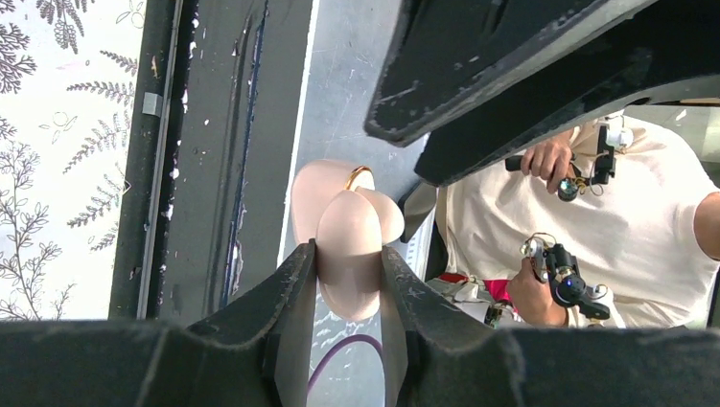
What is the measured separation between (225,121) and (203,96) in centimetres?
2.6

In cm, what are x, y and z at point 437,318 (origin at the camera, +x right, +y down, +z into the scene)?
(1.6, 2.3, 8.3)

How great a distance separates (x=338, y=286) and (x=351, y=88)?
35.1cm

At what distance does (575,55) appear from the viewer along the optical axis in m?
0.140

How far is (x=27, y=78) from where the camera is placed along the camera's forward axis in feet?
0.631

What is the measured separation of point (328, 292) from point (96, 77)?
0.602ft

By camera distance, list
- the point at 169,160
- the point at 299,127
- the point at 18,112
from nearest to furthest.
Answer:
1. the point at 18,112
2. the point at 169,160
3. the point at 299,127

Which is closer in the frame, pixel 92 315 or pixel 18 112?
pixel 18 112

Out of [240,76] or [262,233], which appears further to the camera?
[262,233]

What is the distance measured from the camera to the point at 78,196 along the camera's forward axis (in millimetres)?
220

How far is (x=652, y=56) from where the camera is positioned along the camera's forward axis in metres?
0.131

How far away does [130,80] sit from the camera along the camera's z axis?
0.778 feet

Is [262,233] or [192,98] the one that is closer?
[192,98]

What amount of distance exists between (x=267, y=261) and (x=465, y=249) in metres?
0.833

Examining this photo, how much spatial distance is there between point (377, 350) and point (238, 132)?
44.4 centimetres

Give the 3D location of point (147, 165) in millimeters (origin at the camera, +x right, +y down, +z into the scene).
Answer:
(-134, -24, 256)

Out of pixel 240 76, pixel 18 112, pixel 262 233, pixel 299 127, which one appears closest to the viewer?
pixel 18 112

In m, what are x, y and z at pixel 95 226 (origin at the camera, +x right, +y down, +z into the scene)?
(-0.151, 0.013, 0.231)

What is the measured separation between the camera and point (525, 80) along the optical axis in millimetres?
144

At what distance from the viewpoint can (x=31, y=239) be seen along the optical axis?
0.204m

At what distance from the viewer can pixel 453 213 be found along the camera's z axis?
43.00 inches

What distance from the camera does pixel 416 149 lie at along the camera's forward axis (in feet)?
2.168

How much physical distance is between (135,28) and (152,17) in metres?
0.015
